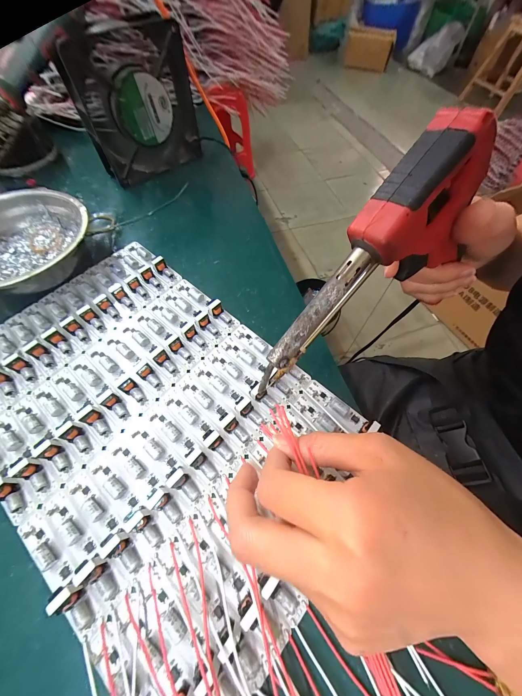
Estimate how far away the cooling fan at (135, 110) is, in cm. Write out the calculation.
Opposite edges: (77, 12), (150, 178)
Real size ≈ 20.9 cm
Apparent size = √((150 − 77)² + (178 − 12)²) = 181 px
Focal length ≈ 260 px
Distance from the camera = focal length × real size / apparent size = 260 × 20.9 / 181 = 30.0 cm
